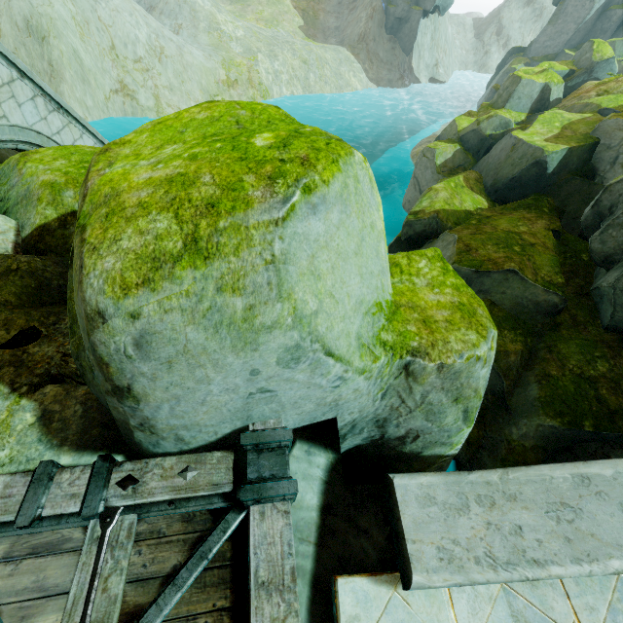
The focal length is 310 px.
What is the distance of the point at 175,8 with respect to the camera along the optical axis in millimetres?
32094

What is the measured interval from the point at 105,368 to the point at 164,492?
3.62 feet

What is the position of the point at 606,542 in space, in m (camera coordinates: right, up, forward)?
(2.20, -1.72, 2.32)

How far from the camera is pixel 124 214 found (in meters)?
2.17

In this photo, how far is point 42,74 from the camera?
23234 mm

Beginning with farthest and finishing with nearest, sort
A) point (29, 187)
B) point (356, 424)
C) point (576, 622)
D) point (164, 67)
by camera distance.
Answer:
1. point (164, 67)
2. point (29, 187)
3. point (356, 424)
4. point (576, 622)

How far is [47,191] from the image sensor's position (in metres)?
4.98

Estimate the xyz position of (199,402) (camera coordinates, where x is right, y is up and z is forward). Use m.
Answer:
(-0.88, -0.71, 2.43)

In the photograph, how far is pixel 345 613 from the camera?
2.19 meters

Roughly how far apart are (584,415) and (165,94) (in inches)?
1438

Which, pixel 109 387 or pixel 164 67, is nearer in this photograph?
pixel 109 387

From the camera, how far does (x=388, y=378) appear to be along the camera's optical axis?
128 inches

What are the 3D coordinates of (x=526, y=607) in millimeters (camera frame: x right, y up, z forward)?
(1639, -2264, 2379)

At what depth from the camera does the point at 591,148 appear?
1429 cm

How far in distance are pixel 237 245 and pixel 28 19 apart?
34039 mm

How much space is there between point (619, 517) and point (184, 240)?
383 cm

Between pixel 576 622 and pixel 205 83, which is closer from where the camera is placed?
pixel 576 622

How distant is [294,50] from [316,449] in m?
47.2

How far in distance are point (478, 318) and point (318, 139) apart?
97.2 inches

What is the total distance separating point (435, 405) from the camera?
3402 mm

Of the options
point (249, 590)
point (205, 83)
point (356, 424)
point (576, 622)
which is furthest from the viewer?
point (205, 83)

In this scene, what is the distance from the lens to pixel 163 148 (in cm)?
285

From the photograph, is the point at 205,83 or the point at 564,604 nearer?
the point at 564,604
